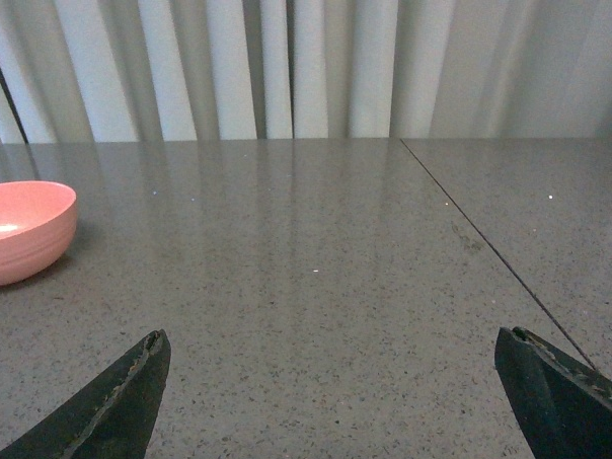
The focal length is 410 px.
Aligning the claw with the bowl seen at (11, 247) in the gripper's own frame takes 0.212m to the left and 0.077m down.
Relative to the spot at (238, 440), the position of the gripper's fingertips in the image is higher.
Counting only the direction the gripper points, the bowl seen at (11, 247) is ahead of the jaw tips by 0.178m.
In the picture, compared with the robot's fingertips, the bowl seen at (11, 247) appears higher.
